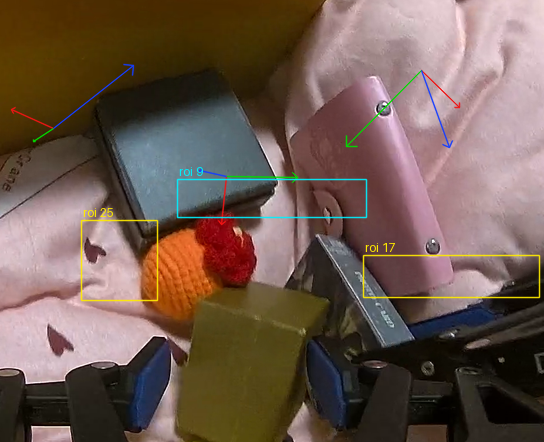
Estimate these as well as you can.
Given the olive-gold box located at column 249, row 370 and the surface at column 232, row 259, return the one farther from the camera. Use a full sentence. Between the surface at column 232, row 259 and the olive-gold box located at column 249, row 370, the one that lies farther from the camera is the surface at column 232, row 259.
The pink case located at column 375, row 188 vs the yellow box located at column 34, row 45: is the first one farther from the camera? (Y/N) Y
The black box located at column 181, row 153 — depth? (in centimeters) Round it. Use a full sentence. Along the camera's viewing axis, the black box located at column 181, row 153 is 20 cm out.
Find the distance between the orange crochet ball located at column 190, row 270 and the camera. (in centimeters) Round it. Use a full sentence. Seen from the camera, the orange crochet ball located at column 190, row 270 lies at a depth of 19 cm.
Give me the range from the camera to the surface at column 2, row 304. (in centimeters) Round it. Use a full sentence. The camera is separated from the surface at column 2, row 304 by 17 cm.
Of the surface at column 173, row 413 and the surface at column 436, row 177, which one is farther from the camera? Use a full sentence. As for the surface at column 436, row 177 and the surface at column 173, row 413, the farther away is the surface at column 436, row 177.
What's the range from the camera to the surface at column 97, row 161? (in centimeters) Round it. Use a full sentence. The photo places the surface at column 97, row 161 at a depth of 21 cm.
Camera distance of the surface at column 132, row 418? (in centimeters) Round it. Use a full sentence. The photo places the surface at column 132, row 418 at a depth of 9 cm.
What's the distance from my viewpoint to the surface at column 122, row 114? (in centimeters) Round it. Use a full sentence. The estimated depth of the surface at column 122, row 114 from the camera is 20 cm.
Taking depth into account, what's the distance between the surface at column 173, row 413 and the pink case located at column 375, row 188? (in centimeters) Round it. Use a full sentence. The vector from the surface at column 173, row 413 to the pink case located at column 375, row 188 has a length of 14 cm.
